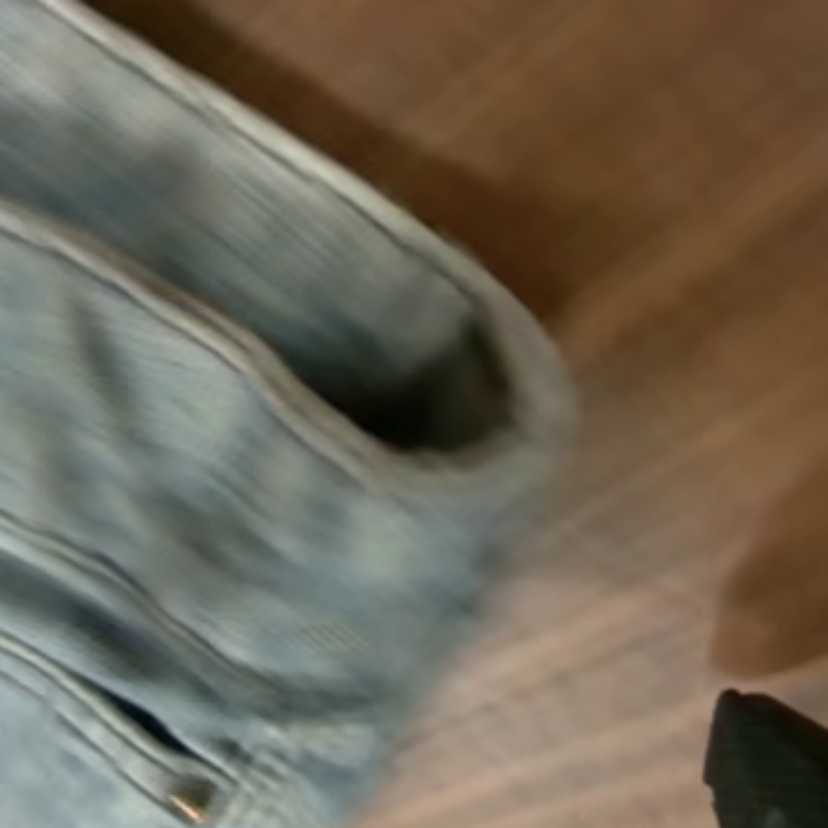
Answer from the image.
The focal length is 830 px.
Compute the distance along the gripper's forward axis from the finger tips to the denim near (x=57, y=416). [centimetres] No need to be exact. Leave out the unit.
3
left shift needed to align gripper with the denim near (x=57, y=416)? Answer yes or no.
Yes
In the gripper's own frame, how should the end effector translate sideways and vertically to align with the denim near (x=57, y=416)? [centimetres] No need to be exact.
4 to the left, 3 up
